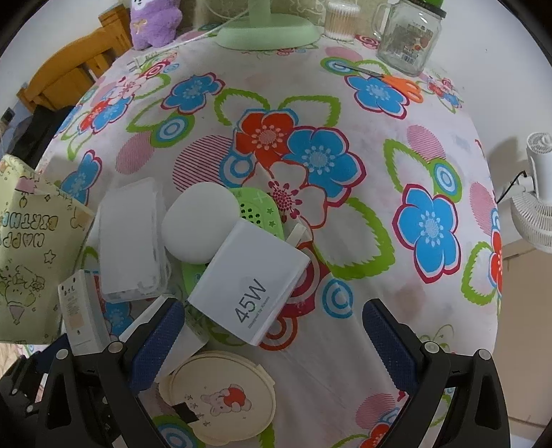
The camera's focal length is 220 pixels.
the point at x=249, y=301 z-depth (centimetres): 10.6
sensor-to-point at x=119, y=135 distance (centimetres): 19.8
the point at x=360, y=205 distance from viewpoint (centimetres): 16.0
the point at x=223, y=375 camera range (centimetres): 11.2
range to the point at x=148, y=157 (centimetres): 18.2
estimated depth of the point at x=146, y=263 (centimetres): 11.9
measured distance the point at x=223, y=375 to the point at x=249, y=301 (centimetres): 6.0
